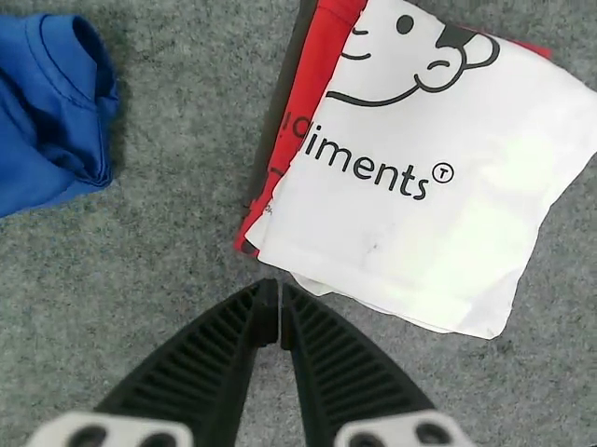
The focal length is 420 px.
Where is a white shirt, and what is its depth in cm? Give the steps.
Location: (439, 186)
Opposite edges: (364, 301), (500, 39)
Apparent size = sqrt((500 - 364)^2 + (301 - 39)^2) = 295 px
Actual size ≈ 15.9 cm
Distance = focal length * actual size / apparent size = 420 * 15.9 / 295 = 22.6 cm
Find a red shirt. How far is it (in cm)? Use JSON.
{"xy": [310, 111], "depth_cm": 24.7}
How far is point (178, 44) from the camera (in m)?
0.258
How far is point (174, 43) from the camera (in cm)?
25.8
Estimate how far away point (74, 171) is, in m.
0.222
